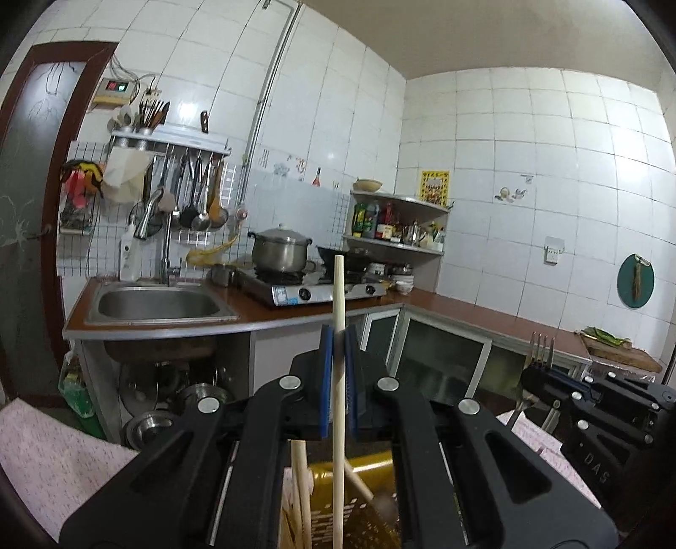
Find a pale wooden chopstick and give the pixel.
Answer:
[339, 380]

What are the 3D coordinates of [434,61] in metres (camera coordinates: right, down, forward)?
(0.824, -1.775, 1.594)

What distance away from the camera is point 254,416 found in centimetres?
6.0

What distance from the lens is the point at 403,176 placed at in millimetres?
2065

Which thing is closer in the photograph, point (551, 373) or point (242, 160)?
point (551, 373)

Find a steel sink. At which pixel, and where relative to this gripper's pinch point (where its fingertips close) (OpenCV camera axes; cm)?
(156, 302), offset (-64.8, 8.4, 64.0)

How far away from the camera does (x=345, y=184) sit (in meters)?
1.739

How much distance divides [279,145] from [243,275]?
0.763m

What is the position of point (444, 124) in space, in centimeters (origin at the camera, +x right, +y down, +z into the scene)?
(87.2, -117.9, 177.0)

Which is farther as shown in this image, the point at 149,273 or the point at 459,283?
the point at 459,283

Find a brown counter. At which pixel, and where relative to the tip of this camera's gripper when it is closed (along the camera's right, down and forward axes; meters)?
(296,315), offset (-0.149, 0.131, 0.798)

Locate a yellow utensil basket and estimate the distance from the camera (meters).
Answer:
(368,469), 0.150 meters

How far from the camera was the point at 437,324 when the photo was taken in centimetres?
126.6

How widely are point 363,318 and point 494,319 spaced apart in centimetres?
77.5

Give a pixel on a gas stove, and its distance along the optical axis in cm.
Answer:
(313, 287), 104.4 cm

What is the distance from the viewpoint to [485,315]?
4.433ft

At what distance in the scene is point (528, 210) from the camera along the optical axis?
4.458 ft

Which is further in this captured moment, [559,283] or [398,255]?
[398,255]

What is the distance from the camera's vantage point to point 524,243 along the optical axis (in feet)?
4.563

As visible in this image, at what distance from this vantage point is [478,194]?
63.85 inches

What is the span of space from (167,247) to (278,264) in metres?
0.483

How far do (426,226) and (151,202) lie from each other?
1680 mm
